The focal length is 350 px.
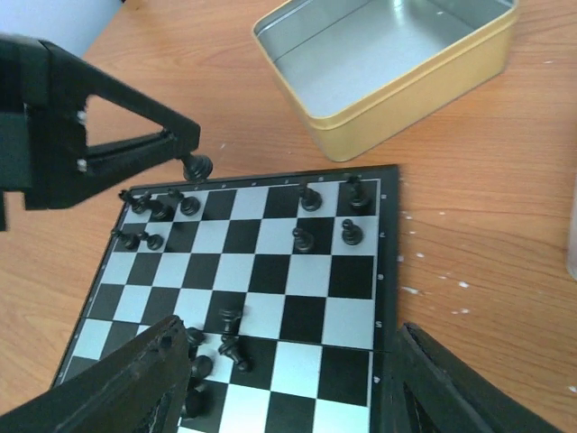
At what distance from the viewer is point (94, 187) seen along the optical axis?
16.3cm

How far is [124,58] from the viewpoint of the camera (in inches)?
22.61

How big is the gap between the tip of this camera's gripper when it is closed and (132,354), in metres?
0.043

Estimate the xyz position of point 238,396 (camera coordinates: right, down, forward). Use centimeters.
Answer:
(-3.3, 12.2, 23.6)

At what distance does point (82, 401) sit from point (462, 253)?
245 millimetres

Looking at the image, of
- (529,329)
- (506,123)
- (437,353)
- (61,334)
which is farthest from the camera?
(61,334)

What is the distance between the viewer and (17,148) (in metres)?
0.126

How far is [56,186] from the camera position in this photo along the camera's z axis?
5.84 inches

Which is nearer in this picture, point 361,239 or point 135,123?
point 361,239

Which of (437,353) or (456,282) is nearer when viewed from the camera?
(437,353)

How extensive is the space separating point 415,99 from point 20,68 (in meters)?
0.261

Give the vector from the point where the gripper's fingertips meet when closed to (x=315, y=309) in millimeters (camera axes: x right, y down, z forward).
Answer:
(17, 34, 150)

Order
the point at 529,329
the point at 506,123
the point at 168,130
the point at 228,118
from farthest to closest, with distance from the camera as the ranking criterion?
the point at 228,118, the point at 506,123, the point at 529,329, the point at 168,130

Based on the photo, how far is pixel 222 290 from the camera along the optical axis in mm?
280

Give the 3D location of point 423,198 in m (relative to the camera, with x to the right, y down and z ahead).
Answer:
(0.105, -0.012, 0.274)

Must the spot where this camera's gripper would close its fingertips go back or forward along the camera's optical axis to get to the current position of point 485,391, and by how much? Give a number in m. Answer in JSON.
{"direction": "back", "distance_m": 0.038}

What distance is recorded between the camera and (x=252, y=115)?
39.2 cm

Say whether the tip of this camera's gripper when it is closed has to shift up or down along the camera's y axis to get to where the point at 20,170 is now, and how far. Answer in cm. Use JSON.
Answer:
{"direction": "up", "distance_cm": 4.9}

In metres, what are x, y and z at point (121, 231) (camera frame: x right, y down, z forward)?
(-0.168, 0.017, 0.355)

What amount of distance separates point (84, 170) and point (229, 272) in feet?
0.493

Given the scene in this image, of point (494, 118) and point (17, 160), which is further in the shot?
point (494, 118)

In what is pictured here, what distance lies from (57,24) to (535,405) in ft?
2.834

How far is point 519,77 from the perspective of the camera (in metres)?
0.293

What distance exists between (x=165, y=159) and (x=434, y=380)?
166mm

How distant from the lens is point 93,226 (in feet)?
1.312

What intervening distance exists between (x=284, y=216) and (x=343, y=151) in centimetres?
7.7

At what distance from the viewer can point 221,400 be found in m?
0.239
